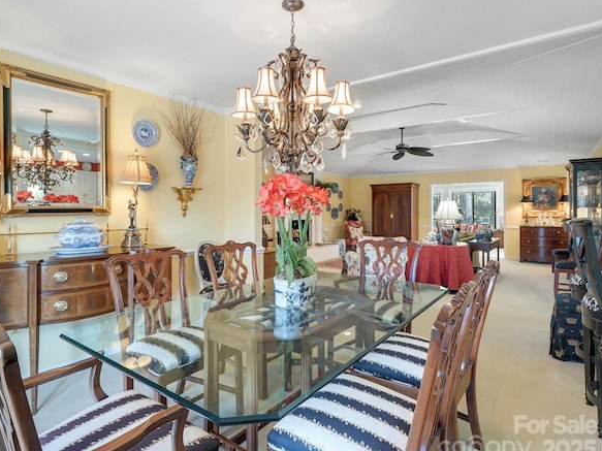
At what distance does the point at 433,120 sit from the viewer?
195 inches

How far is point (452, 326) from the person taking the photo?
94 centimetres

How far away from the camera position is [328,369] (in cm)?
132

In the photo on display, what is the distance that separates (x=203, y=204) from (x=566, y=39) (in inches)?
131

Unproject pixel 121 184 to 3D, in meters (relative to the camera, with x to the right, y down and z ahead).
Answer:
(-1.58, -0.36, 3.05)

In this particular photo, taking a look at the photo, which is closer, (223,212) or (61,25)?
(61,25)

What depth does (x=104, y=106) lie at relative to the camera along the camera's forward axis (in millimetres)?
2912

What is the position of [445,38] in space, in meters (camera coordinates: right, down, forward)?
(1.01, -1.30, 2.50)

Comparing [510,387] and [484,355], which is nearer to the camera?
[510,387]

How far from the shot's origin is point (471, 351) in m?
1.69

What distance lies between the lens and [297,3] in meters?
2.04

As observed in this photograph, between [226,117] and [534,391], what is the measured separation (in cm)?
370

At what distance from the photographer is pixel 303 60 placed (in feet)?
7.65

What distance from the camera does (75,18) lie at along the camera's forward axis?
2148 millimetres

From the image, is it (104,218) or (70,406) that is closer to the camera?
(70,406)

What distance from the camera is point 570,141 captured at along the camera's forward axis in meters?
6.24

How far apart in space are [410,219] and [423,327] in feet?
21.2

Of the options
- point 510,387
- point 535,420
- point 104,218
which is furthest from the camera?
point 104,218

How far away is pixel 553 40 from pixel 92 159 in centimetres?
357

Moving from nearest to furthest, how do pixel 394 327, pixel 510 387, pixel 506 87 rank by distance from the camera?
pixel 394 327, pixel 510 387, pixel 506 87

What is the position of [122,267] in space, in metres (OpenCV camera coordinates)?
(-1.28, 0.30, 2.47)

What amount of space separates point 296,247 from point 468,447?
1.37 meters

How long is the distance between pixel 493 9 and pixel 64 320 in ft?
10.9
